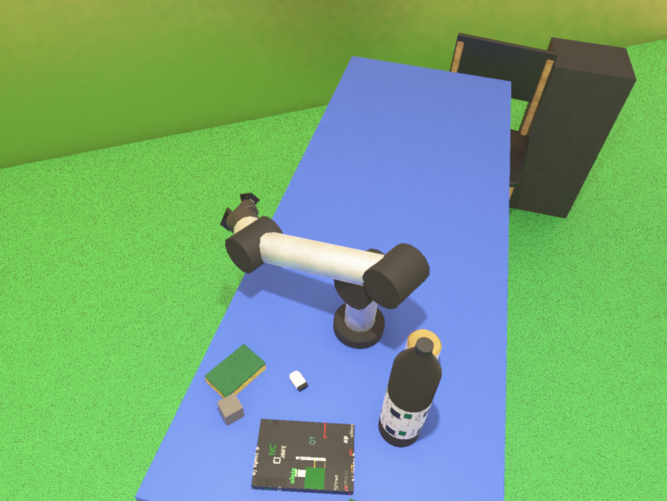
<question>Depth estimate for the point at (333, 326), please.
Options: 185.2 cm | 122.3 cm | 280.7 cm | 425.4 cm</question>
<answer>122.3 cm</answer>
<question>Depth estimate for the cube at (231, 409), please.
Options: 73.6 cm | 104.7 cm</question>
<answer>104.7 cm</answer>
<question>Depth estimate for the plug at (298, 381), please.
Options: 71.9 cm | 112.4 cm</question>
<answer>112.4 cm</answer>
<question>Depth estimate for the point at (492, 73), please.
Options: 345.2 cm | 226.8 cm | 525.3 cm</question>
<answer>226.8 cm</answer>
<question>Depth estimate for the sponge at (235, 371), please.
Options: 112.1 cm | 244.6 cm</question>
<answer>112.1 cm</answer>
<question>Depth estimate for the bottle at (409, 393), please.
Options: 186.2 cm | 42.7 cm | 388.7 cm | 89.2 cm</question>
<answer>89.2 cm</answer>
<question>Nearer to camera: the point at (534, 156), or the point at (348, 280)?
Options: the point at (348, 280) | the point at (534, 156)</question>
<answer>the point at (348, 280)</answer>
<question>So how far away from us is the point at (425, 275) in this picture?
Options: 207.2 cm | 102.6 cm</question>
<answer>102.6 cm</answer>
